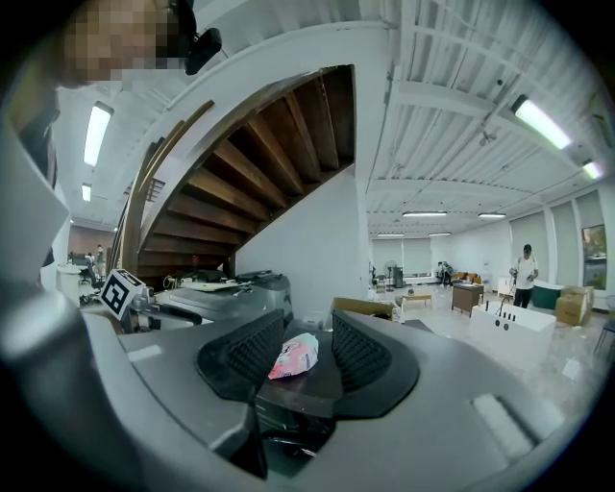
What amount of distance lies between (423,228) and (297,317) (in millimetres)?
4663

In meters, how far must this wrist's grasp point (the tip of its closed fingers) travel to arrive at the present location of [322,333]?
0.807

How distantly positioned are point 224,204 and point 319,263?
48.11 inches

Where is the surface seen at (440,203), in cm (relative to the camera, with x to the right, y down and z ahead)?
(320.5, -91.6, 270.5)

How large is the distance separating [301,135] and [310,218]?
961 millimetres

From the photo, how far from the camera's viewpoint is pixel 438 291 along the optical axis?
142.79 inches

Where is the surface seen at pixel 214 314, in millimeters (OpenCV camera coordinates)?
(-433, 344, 566)

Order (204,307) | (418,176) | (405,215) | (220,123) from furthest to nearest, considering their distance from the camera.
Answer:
(405,215), (418,176), (220,123), (204,307)

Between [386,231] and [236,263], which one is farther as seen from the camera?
[386,231]

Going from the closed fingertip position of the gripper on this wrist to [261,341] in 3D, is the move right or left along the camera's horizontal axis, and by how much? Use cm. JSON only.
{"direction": "left", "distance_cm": 1.9}

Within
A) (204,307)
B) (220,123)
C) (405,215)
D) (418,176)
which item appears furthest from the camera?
(405,215)

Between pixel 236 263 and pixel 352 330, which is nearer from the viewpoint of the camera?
pixel 352 330

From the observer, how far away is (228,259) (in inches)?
79.28

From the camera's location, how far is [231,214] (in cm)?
144.2

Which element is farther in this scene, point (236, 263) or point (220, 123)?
point (236, 263)

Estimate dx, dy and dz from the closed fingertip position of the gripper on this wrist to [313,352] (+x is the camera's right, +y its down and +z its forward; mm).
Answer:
(32, 404, 403)

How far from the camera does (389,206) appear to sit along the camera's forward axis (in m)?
3.280

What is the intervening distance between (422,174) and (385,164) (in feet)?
2.429

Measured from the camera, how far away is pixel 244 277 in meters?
1.275

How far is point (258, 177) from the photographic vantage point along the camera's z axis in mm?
1188

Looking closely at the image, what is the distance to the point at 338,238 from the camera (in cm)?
170.7

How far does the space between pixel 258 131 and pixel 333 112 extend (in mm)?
733

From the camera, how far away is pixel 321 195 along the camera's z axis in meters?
1.772

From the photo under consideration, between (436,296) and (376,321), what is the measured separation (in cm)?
534.7

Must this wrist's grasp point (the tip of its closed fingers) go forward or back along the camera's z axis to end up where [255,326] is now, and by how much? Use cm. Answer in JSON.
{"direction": "back", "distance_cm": 3.6}

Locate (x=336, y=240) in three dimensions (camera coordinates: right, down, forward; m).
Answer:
(0.350, -0.006, 1.708)

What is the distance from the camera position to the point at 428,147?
1.297 meters
